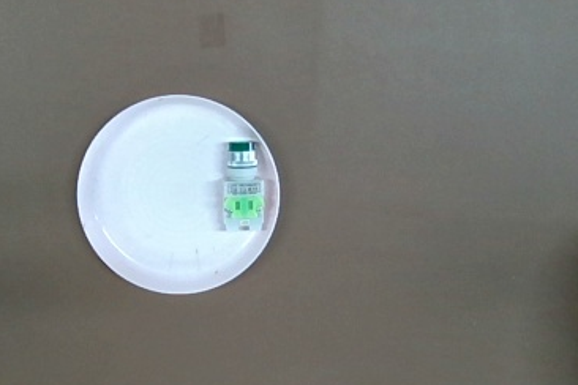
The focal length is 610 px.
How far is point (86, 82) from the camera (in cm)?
55.6
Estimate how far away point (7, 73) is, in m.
0.553
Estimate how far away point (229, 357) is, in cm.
60.3
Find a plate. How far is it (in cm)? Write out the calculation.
Pixel: (153, 164)
Edges: (78, 194), (278, 194)
Span in pixels = 278 - 78 = 200 px
Real span ~ 18.5 cm
Distance from the camera = focal length * real span / span in pixels = 610 * 18.5 / 200 = 56.4 cm
